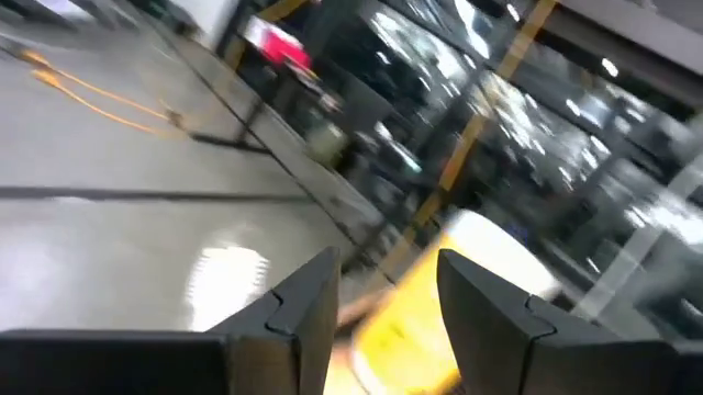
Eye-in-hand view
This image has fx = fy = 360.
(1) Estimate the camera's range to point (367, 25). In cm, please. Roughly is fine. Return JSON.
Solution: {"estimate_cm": 360}
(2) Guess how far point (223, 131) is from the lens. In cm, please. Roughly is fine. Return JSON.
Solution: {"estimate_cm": 292}
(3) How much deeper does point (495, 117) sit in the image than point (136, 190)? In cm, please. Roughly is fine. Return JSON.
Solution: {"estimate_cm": 147}
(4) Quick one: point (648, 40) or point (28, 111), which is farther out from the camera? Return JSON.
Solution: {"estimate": "point (648, 40)"}
